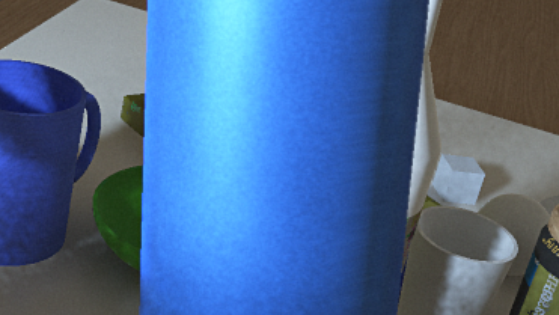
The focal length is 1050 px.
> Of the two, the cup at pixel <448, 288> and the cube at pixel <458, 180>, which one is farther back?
cube
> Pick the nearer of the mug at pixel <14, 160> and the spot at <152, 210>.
spot at <152, 210>
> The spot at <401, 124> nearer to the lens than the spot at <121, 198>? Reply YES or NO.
YES
